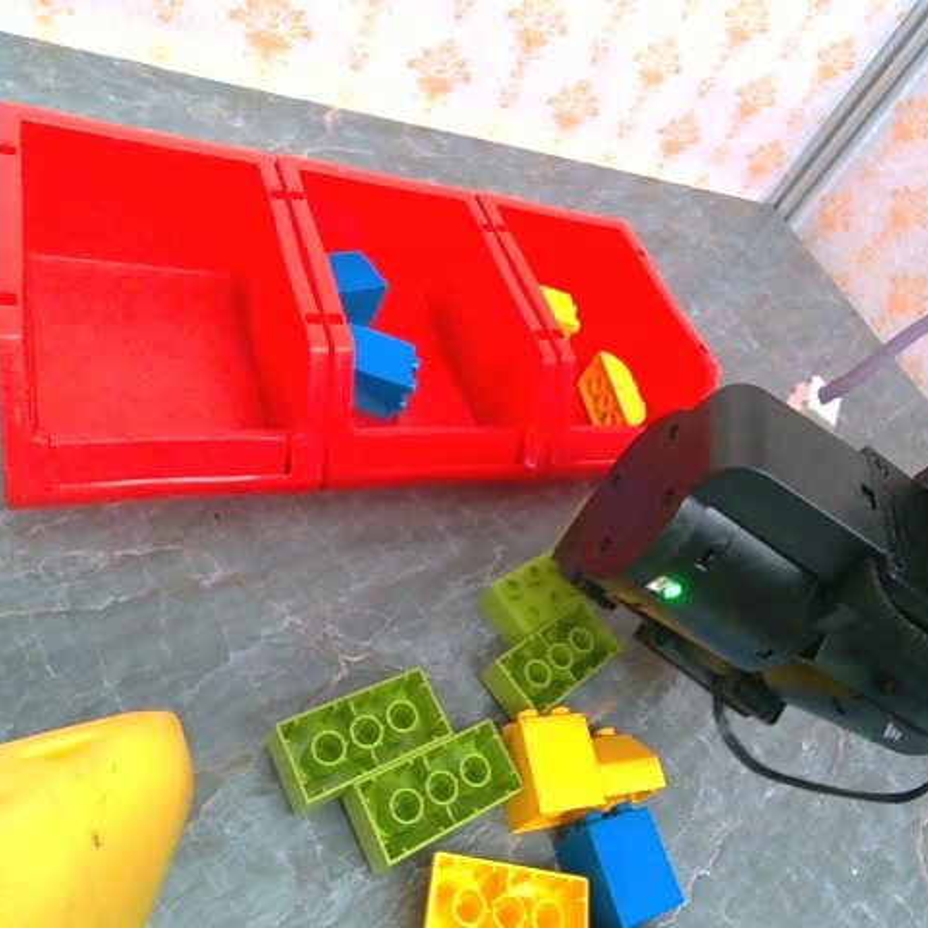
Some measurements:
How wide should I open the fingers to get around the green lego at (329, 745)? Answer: 30 mm
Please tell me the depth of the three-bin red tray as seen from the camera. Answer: 391 mm
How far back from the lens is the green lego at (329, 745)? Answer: 293 mm
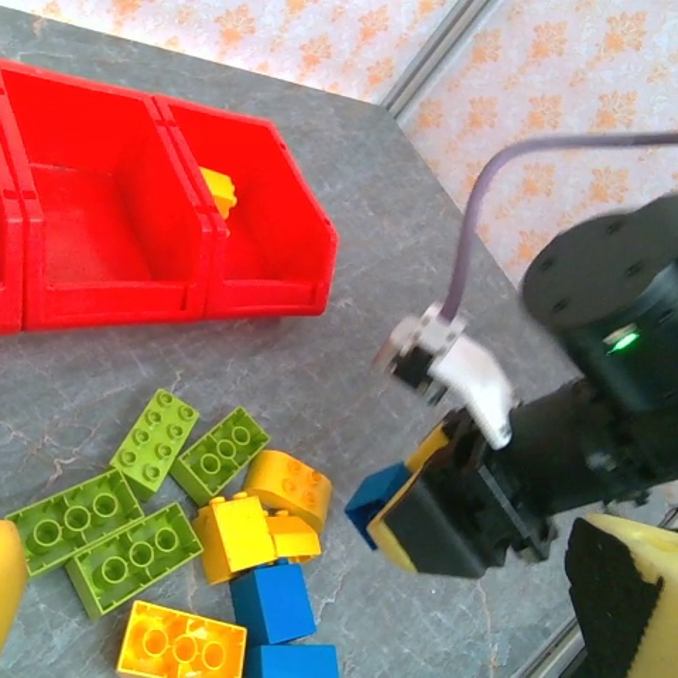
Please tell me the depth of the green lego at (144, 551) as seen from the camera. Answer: 297 mm
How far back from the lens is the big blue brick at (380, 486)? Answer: 336 mm
